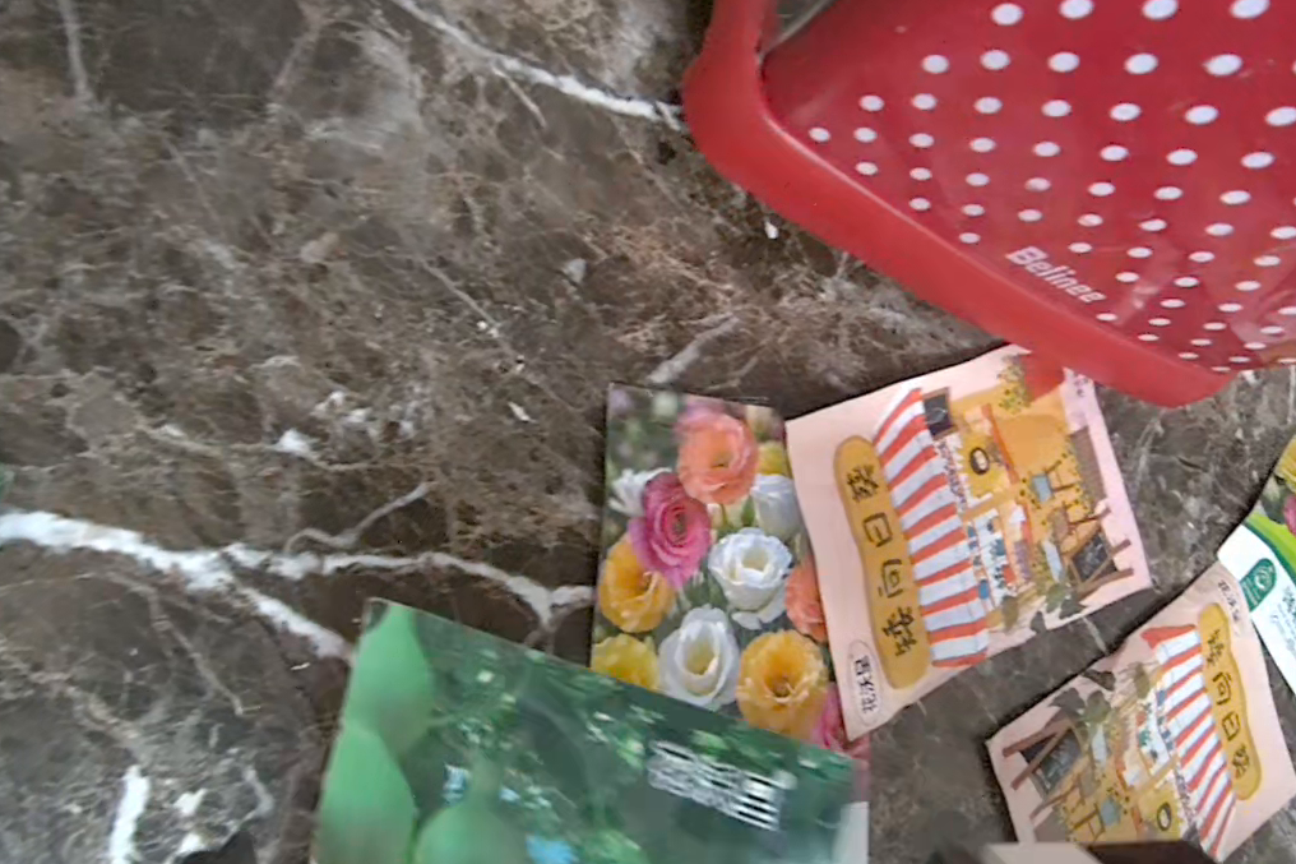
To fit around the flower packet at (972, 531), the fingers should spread 11.0 cm.
